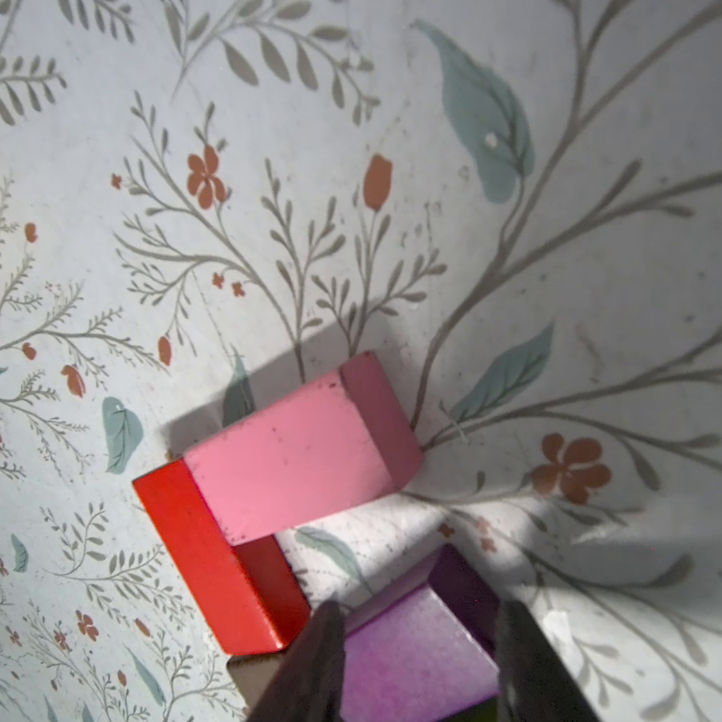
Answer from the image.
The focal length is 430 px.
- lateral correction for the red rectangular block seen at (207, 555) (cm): 7 left
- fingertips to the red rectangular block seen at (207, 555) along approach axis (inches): 1
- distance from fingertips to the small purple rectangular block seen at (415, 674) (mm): 21
